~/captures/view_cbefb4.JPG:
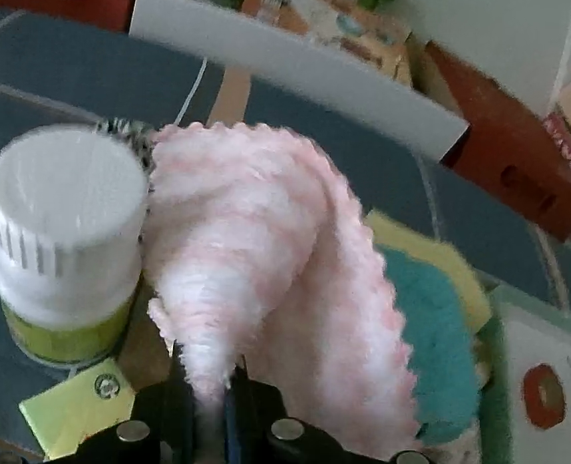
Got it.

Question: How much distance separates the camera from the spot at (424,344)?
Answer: 6 in

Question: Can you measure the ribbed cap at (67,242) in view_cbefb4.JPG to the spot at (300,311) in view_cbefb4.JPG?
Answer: 3 in

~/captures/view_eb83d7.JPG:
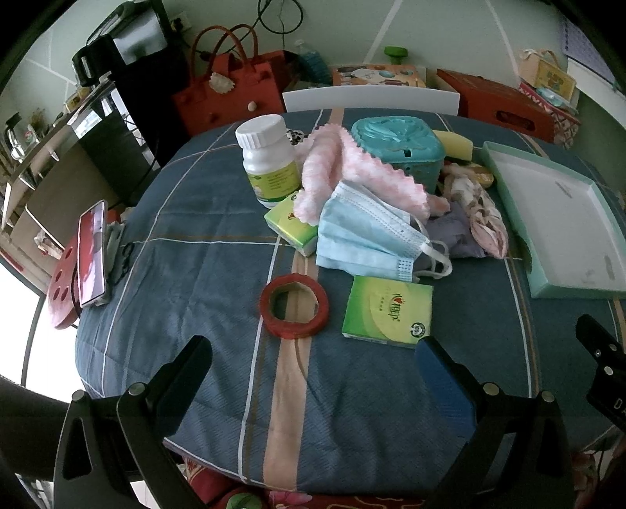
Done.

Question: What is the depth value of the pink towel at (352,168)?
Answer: 9 in

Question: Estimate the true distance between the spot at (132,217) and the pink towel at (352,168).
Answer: 15 in

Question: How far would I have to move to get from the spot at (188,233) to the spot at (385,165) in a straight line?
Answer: 10 in

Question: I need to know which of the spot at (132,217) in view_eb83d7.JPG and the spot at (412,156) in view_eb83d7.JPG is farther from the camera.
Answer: the spot at (132,217) in view_eb83d7.JPG

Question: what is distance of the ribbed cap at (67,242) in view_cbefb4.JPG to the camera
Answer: 4 in

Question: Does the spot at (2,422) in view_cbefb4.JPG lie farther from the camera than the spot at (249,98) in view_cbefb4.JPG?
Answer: no

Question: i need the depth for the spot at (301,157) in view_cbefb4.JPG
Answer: 5 in

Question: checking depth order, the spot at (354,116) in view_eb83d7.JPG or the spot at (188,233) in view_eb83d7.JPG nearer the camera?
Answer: the spot at (188,233) in view_eb83d7.JPG

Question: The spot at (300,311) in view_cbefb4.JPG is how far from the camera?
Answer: 5 in

